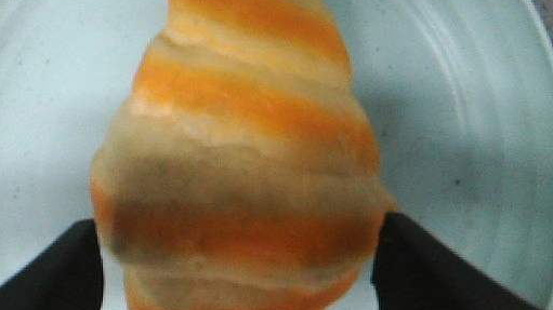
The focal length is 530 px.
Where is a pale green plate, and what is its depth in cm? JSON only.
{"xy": [14, 67], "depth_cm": 15.7}
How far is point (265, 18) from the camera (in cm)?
13.3
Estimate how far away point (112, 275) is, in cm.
16.3
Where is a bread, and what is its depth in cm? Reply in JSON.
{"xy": [242, 200], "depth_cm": 12.1}
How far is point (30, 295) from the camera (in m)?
0.083
